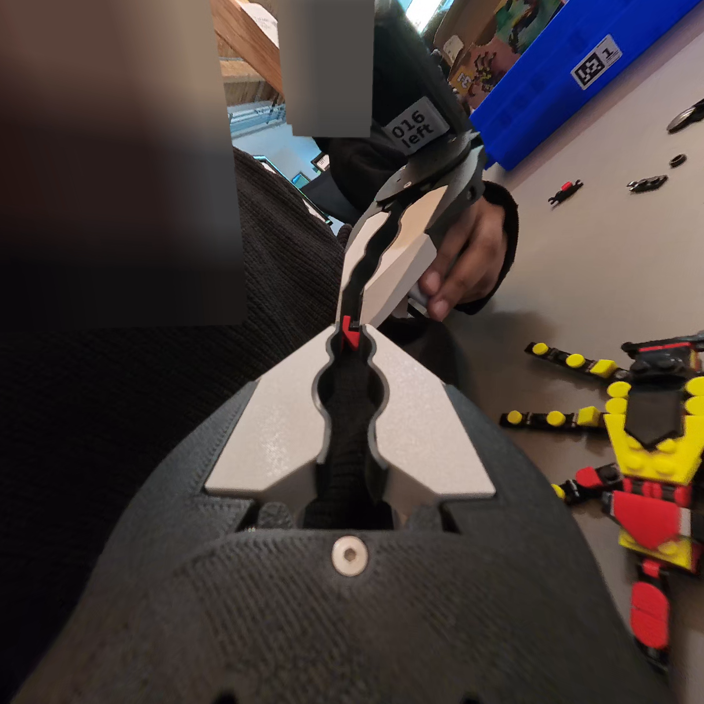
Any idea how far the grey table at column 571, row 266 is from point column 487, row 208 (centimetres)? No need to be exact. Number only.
8

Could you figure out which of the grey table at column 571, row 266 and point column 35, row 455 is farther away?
grey table at column 571, row 266

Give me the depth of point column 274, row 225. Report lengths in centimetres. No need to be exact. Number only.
26

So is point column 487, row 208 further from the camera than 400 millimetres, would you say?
no

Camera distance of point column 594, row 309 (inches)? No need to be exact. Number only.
7

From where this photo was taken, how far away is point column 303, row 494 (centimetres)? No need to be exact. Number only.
7

